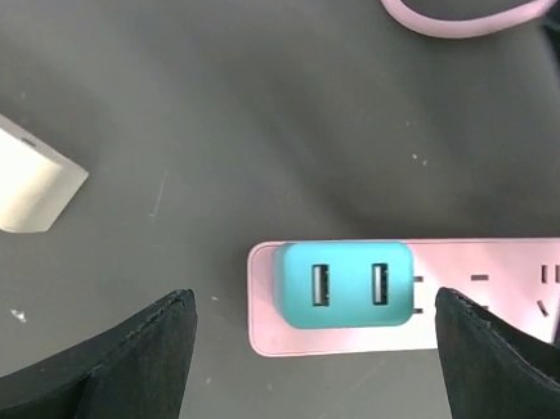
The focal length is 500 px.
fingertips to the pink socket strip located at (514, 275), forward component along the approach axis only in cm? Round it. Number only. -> 4
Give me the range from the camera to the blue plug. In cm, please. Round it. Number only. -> 15
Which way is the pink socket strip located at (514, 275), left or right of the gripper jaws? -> right
